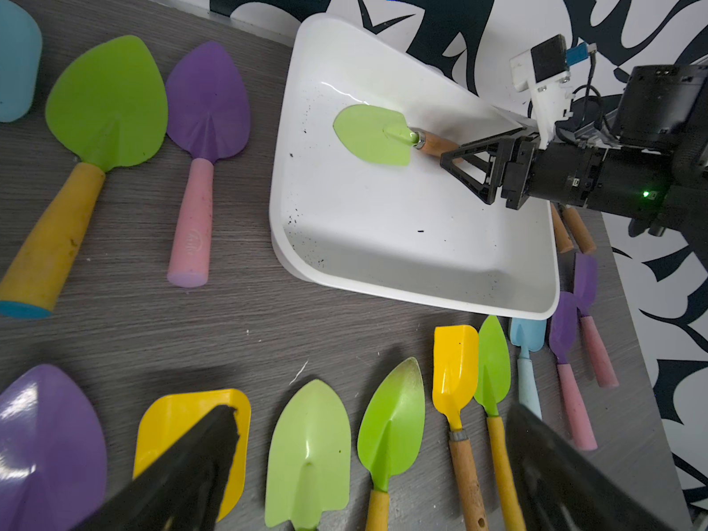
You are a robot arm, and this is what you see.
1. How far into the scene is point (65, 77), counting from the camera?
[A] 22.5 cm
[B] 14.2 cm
A
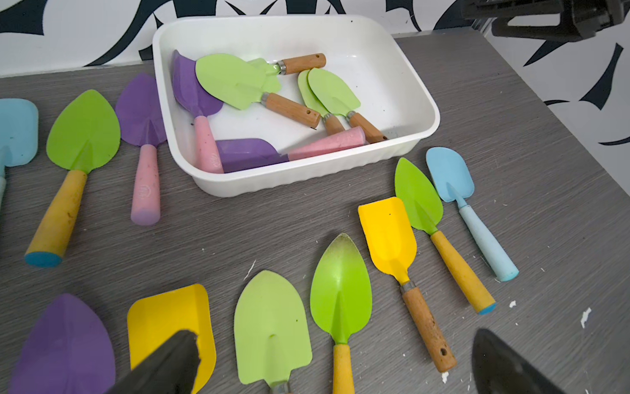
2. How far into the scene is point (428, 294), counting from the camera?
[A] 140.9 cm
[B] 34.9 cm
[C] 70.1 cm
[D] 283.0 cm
B
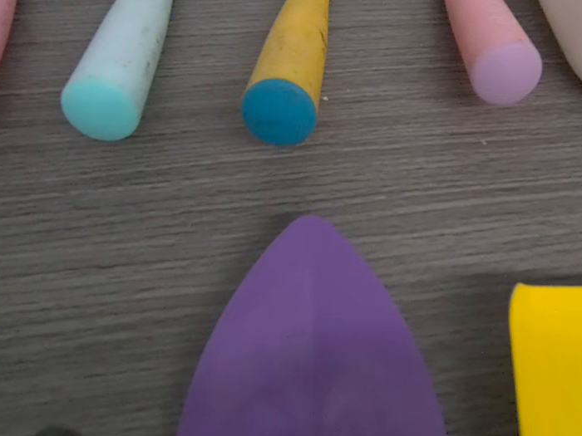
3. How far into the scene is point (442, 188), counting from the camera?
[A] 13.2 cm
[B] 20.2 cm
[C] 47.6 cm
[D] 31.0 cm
B
